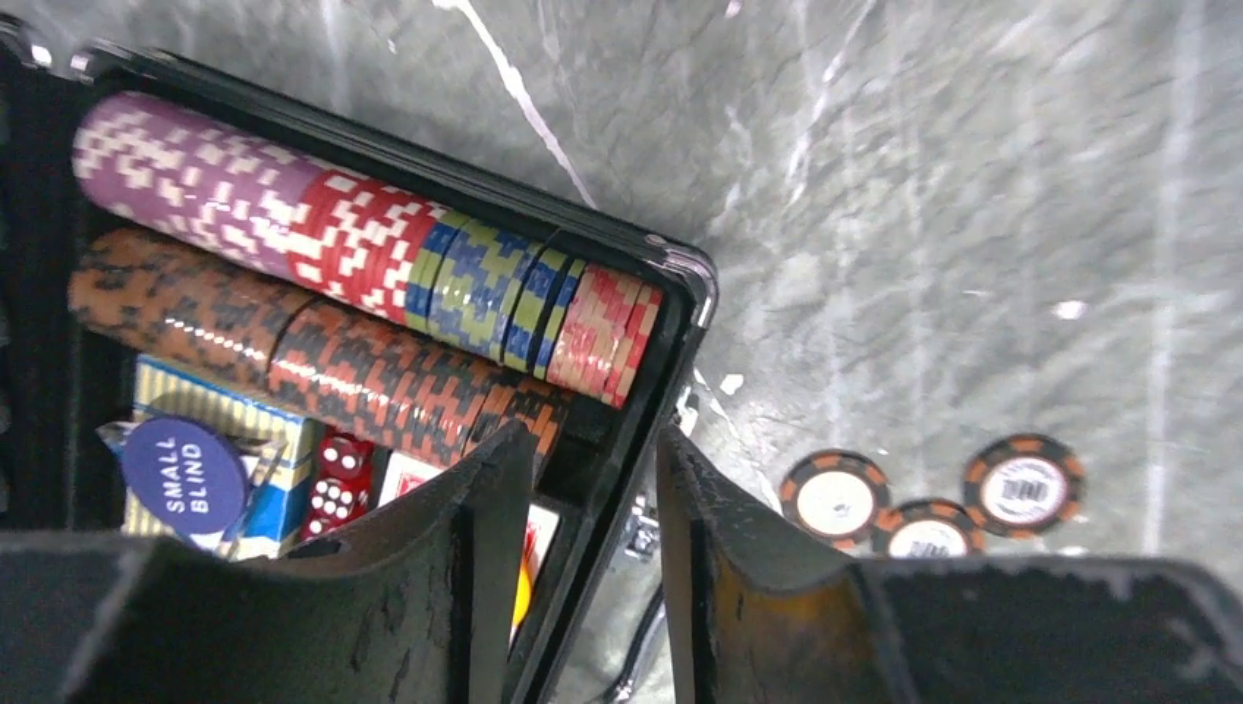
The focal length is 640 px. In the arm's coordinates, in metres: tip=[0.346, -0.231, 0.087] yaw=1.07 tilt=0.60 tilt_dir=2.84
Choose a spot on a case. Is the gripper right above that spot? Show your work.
Case: at (66, 382)
Spot straight below the gripper: (616, 379)
Offset right in the image ≈ -0.196 m
Offset up in the image ≈ -0.014 m
Image right, in the arm's axes = (cos(yaw), sin(yaw)) = (cos(1.07), sin(1.07)) = (0.480, 0.877)
Image up, in the arm's axes = (-sin(yaw), cos(yaw)) = (-0.877, 0.480)
Move = offset right * image right + offset up * image up = -0.196 * (0.480, 0.877) + (-0.014) * (-0.877, 0.480) = (-0.082, -0.179) m
Target = tip + move = (0.346, -0.231) + (-0.082, -0.179) = (0.264, -0.410) m
Distance to move = sqrt((-0.082)^2 + (-0.179)^2) = 0.197 m
Lined up (within 0.02 m)? 0.197 >= 0.02, so no
